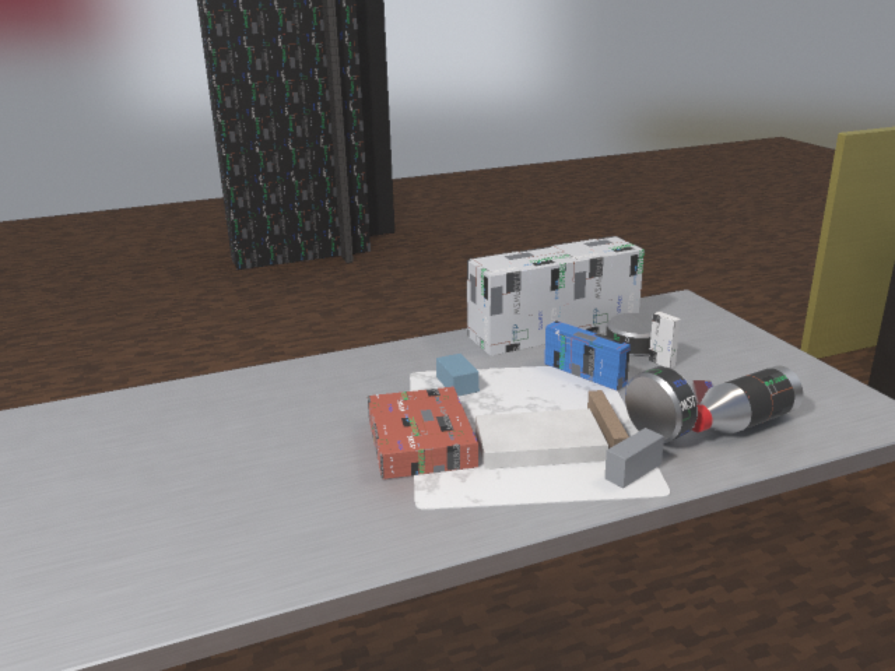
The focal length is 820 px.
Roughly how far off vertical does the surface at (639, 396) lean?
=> 0°
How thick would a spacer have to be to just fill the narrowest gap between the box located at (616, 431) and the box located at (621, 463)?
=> 6 millimetres
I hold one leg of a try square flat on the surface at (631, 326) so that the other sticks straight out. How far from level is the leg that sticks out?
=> 89°
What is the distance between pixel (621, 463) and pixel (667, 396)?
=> 104 millimetres
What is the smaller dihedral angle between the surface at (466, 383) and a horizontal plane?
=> 90°
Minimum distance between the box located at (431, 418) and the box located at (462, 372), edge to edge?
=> 30 millimetres
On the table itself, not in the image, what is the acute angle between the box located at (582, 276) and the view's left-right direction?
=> 24°
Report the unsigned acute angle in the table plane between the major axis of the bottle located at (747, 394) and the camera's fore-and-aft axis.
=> 61°
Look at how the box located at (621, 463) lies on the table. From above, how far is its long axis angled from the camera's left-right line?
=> 41°
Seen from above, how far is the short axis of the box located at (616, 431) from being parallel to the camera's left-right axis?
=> 5°
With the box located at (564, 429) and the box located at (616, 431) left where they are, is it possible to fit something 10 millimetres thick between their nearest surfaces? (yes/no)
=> no
